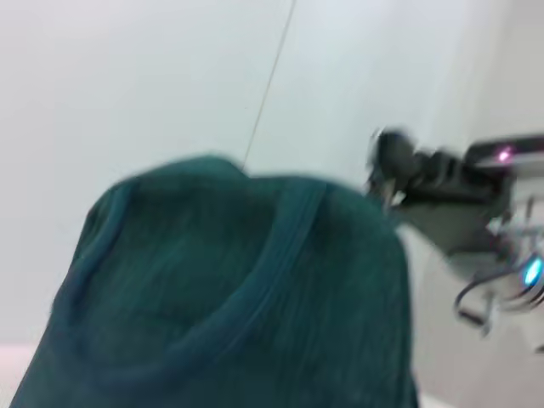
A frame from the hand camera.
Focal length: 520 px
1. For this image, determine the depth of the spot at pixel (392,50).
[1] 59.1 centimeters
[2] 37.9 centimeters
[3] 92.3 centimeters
3
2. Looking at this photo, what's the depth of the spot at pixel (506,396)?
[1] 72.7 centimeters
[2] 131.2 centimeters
2
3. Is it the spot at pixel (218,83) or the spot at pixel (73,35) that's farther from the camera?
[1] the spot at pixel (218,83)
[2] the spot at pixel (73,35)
1
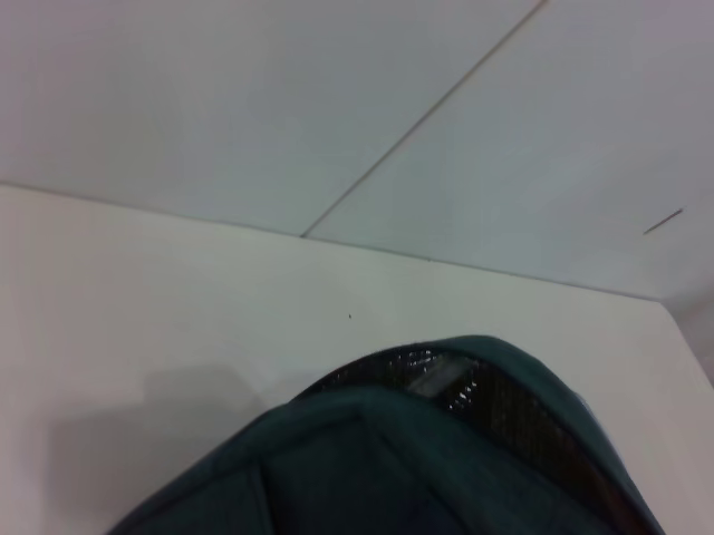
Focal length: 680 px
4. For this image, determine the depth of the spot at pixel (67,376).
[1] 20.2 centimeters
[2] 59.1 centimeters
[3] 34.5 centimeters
3
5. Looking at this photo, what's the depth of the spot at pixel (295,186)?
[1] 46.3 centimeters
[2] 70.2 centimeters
1
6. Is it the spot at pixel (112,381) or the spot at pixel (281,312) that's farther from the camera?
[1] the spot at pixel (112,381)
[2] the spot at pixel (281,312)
2
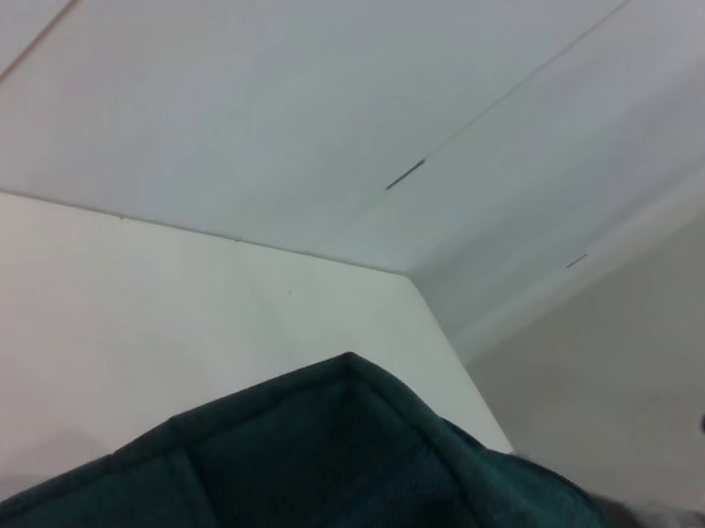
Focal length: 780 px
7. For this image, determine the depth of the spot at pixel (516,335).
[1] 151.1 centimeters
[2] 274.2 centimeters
1
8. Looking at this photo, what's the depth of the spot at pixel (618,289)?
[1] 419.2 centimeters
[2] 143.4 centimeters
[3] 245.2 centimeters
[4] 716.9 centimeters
2
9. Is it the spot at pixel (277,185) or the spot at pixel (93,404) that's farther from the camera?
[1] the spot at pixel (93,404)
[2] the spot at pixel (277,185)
2
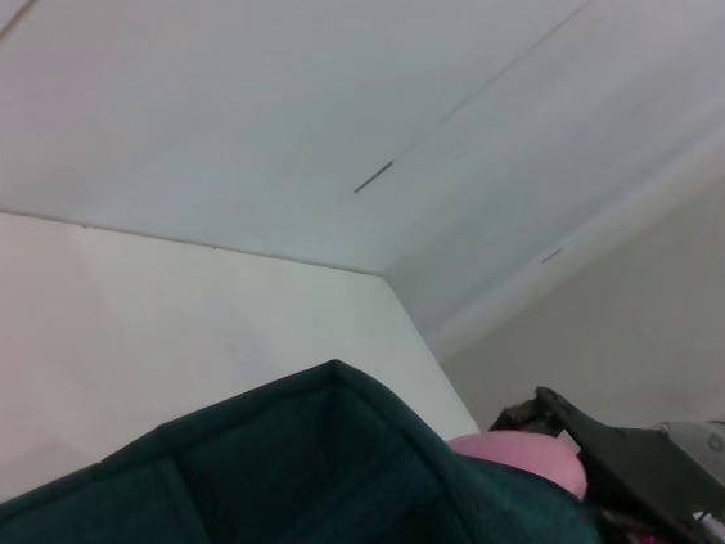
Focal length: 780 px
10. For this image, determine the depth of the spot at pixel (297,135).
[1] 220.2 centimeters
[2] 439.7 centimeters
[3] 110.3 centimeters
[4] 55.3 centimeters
4
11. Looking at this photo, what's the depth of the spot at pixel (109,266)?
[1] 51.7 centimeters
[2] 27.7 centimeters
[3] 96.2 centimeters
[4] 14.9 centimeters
1
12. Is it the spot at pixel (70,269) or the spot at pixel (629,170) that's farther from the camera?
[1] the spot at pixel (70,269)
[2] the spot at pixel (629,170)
2
